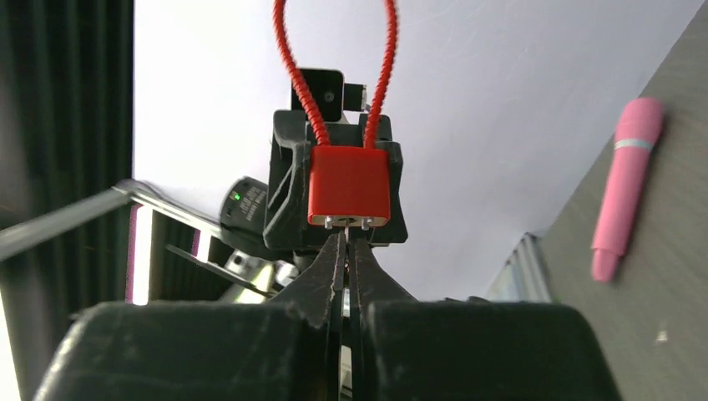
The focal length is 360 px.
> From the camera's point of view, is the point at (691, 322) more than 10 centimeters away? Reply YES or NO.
YES
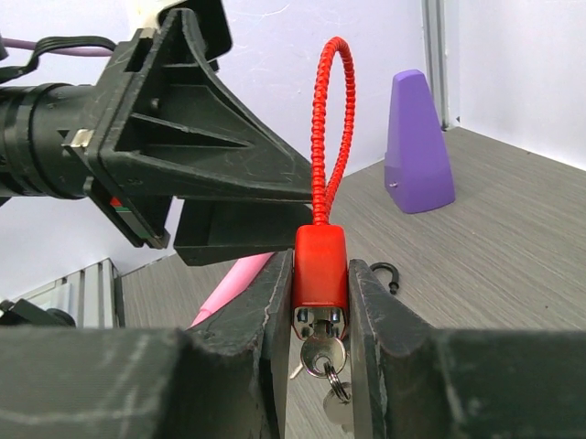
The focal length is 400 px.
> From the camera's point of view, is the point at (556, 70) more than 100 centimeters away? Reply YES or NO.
NO
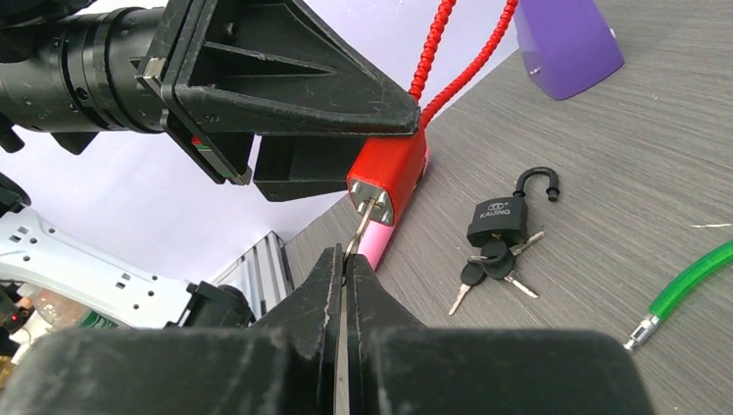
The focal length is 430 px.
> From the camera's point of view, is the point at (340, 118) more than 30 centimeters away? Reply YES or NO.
NO
